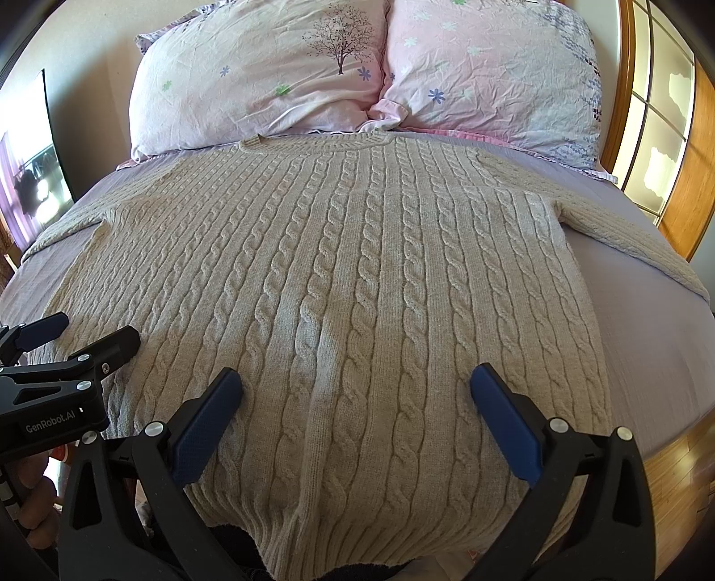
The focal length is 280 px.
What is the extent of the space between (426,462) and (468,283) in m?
0.102

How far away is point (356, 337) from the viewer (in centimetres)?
12.9

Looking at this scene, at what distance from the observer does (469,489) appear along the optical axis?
0.080 m

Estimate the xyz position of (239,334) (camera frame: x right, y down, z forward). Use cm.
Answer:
(-5.8, 2.1, 13.1)

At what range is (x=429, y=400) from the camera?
0.352 ft

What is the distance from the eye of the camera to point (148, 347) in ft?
0.404

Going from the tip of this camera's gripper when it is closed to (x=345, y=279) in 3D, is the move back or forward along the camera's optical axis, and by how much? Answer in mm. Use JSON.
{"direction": "forward", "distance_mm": 26}

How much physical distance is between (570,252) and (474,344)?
0.128 m

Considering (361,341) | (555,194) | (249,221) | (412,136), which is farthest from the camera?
(412,136)

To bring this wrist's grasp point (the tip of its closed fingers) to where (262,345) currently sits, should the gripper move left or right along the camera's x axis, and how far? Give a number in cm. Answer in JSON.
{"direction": "left", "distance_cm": 4.5}

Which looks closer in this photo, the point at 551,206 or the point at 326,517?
the point at 326,517

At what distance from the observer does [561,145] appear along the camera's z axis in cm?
33.0

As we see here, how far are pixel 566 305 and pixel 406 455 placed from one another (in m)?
0.132

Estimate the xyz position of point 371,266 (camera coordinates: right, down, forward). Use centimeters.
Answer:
(1.0, -1.5, 16.2)

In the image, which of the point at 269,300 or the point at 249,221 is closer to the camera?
the point at 269,300

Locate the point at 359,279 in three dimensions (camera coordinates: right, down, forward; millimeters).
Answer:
(3, -7, 155)

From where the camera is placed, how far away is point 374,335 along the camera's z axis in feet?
0.427

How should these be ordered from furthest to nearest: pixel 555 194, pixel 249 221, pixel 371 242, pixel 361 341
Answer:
pixel 555 194 → pixel 249 221 → pixel 371 242 → pixel 361 341

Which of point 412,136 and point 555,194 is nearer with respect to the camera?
point 555,194

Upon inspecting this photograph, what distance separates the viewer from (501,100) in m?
0.307

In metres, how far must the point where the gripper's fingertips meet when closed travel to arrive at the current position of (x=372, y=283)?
0.049

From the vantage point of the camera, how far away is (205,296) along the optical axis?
0.148 m

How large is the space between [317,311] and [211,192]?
20.3 centimetres

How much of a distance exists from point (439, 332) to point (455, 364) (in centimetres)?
1.9

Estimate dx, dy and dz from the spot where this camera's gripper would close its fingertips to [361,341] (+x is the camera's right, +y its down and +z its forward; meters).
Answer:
(0.002, -0.013, -0.001)

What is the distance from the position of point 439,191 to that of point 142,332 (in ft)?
0.822

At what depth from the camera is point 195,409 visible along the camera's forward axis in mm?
74
